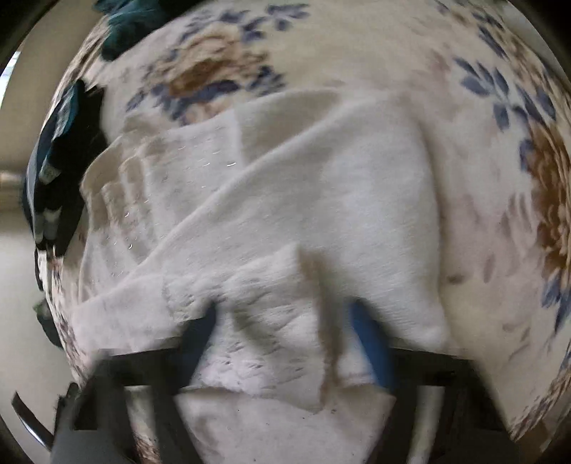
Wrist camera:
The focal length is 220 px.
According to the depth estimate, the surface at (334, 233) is 13 cm from the camera.
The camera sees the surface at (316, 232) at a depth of 13 cm.
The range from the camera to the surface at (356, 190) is 12 cm.
